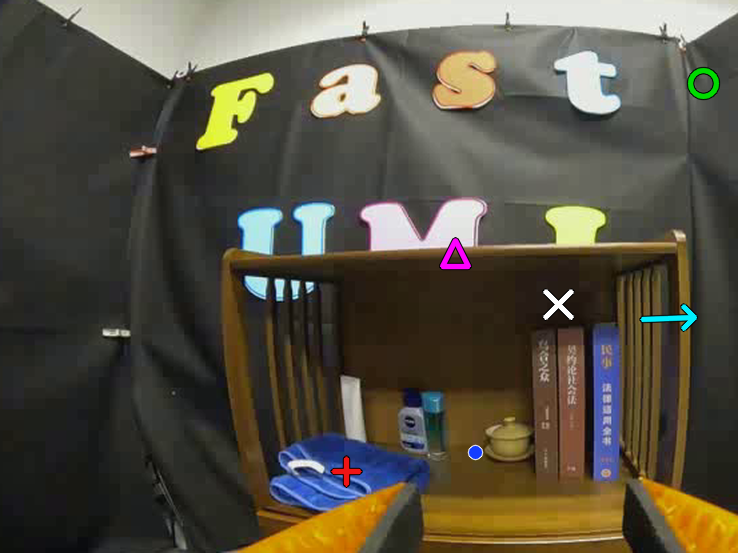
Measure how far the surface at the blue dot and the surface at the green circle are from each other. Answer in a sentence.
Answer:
The direct distance between the surface at the blue dot and the surface at the green circle works out to 1.400 meters.
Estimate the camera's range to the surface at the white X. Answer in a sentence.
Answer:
The surface at the white X lies at roughly 0.725 meters from the camera.
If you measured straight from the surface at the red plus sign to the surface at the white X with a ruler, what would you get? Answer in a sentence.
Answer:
The Euclidean distance from the surface at the red plus sign to the surface at the white X measures 0.488 meters.
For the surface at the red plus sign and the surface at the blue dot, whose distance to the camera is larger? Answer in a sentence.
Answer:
Comparing how far the surface at the red plus sign and the surface at the blue dot are from the camera, the farther is the surface at the blue dot.
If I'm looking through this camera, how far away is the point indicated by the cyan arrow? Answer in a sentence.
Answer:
The point indicated by the cyan arrow has a depth from the camera of 0.948 meters.
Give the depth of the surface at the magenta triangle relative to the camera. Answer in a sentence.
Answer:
Judging by eye, the surface at the magenta triangle is 0.467 meters from the camera.
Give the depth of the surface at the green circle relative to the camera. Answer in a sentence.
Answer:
The distance from the camera to the surface at the green circle is 0.959 meters.
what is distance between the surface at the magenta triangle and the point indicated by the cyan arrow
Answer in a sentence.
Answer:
The distance of the surface at the magenta triangle from the point indicated by the cyan arrow is about 0.932 meters.
